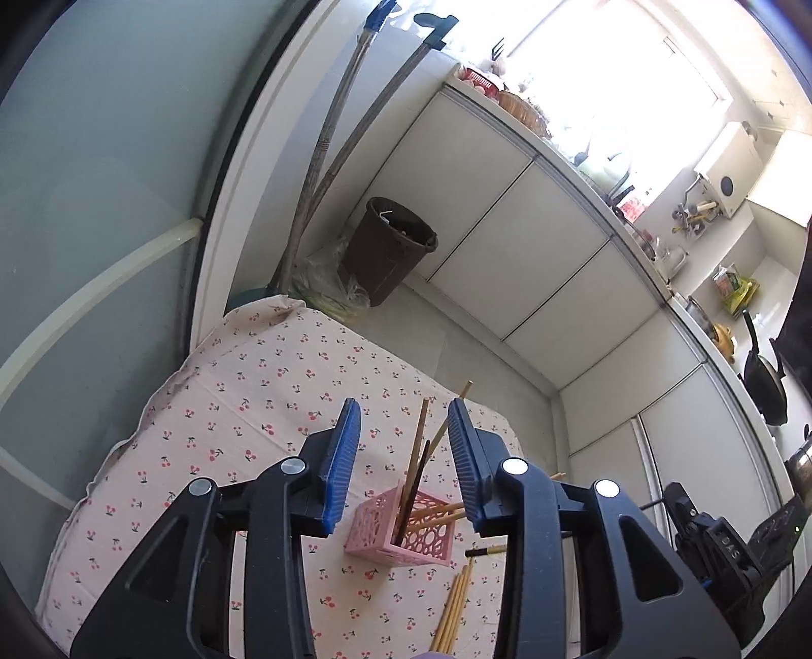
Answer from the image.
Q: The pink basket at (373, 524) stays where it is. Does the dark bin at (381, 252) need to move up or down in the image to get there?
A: down
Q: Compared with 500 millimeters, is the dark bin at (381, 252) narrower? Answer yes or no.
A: yes
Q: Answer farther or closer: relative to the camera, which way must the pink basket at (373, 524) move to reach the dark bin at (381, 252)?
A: farther
